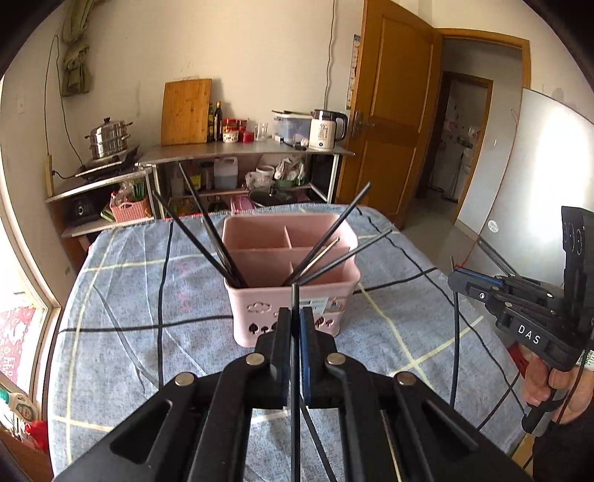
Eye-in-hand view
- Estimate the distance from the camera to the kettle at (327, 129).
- approx. 109.9 centimetres
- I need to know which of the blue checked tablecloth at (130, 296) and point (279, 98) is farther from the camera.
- point (279, 98)
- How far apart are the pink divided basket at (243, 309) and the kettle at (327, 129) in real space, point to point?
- approx. 116.2 centimetres
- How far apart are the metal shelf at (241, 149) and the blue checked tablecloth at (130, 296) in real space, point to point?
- approx. 101.6 centimetres
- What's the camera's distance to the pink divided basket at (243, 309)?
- approx. 23.7 centimetres
